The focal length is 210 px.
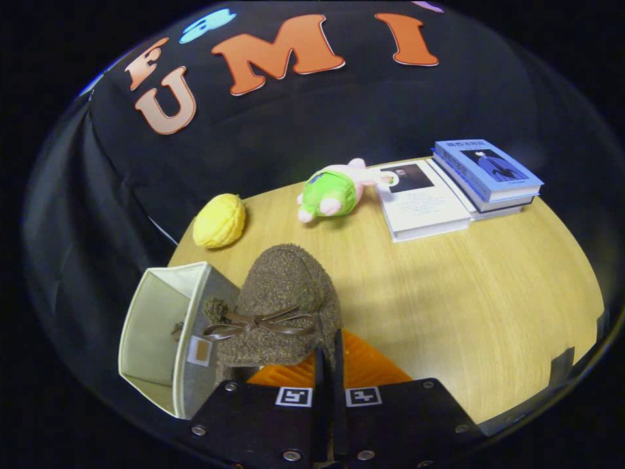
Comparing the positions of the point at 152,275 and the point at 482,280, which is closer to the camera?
the point at 482,280

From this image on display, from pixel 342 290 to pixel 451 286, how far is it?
19.0 centimetres

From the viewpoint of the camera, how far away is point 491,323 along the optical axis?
0.21 m

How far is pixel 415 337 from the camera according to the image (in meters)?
0.25

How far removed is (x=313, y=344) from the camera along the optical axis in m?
0.11

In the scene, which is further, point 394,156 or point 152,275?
point 394,156

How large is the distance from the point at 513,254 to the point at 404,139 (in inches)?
20.23

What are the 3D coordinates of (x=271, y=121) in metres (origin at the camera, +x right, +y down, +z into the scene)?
(-0.137, -0.411, 0.582)

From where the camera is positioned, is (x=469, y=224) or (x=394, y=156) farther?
(x=394, y=156)

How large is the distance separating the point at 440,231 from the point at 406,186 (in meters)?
0.15

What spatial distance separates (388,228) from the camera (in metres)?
0.42

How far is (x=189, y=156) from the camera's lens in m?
0.68

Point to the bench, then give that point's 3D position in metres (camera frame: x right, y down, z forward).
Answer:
(482,287), at (0.277, 0.098, 0.259)

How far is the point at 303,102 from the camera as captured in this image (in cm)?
52.7

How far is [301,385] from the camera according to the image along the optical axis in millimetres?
75

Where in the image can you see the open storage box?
[159, 339]

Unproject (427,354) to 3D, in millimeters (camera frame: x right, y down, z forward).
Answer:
(159, 194, 224)

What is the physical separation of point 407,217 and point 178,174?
868 mm

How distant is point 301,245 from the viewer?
47.3cm
